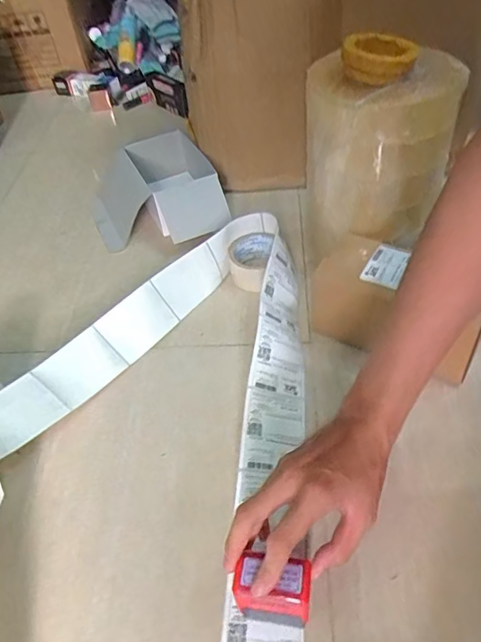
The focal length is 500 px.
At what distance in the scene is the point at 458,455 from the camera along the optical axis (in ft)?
1.822

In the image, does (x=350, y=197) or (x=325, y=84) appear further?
(x=350, y=197)

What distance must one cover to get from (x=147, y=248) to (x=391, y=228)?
41.2 centimetres

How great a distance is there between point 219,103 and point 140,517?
0.646 metres

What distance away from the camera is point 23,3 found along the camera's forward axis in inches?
49.03

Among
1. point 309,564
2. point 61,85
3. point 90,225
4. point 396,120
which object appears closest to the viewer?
point 309,564

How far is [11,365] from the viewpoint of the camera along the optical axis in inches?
28.93

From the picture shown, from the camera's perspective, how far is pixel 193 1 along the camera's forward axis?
29.88 inches

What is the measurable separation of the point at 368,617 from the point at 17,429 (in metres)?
0.419

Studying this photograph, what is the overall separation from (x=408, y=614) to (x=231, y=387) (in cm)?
32.1

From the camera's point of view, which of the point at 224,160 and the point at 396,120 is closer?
the point at 396,120

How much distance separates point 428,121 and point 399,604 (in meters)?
0.503

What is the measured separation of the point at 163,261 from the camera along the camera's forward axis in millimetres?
826

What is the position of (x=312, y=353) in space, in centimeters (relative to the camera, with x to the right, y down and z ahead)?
(9.7, 4.4, 67.8)

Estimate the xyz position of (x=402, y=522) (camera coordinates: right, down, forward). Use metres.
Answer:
(0.166, 0.206, 0.515)

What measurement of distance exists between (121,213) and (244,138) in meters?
0.287

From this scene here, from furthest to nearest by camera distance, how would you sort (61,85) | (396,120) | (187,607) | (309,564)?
1. (61,85)
2. (396,120)
3. (187,607)
4. (309,564)

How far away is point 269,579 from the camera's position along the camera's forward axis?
0.400m

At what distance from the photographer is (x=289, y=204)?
97.7 centimetres

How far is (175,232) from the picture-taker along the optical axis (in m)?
0.896

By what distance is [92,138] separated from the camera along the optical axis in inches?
49.46

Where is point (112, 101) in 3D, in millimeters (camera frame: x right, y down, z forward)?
(-336, -576, 1324)

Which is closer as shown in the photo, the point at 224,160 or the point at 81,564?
the point at 81,564
